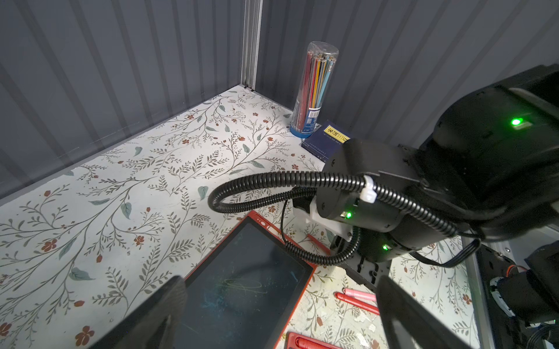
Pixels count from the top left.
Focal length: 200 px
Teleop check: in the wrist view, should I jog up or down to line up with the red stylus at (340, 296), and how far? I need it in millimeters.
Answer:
down by 199 mm
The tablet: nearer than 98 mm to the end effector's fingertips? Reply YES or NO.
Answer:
NO
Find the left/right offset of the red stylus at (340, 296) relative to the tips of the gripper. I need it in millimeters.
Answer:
right by 92 mm
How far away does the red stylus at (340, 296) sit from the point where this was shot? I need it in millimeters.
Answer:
~295 mm
